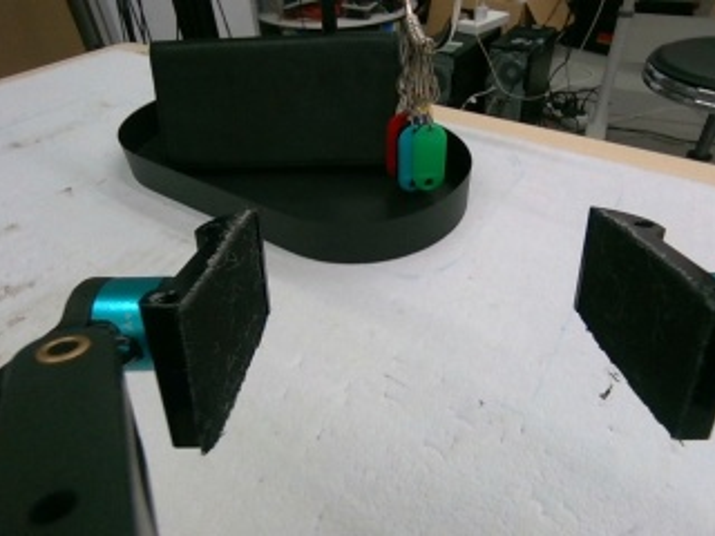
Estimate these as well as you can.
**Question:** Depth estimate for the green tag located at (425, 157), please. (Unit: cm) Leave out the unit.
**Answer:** 31.9

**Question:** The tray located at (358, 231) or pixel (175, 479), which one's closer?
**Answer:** pixel (175, 479)

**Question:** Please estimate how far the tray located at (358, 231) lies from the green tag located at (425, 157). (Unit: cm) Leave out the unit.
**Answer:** 8.0

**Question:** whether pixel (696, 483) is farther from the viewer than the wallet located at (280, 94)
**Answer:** no

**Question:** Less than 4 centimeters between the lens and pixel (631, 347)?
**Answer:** no

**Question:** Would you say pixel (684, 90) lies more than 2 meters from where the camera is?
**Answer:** no

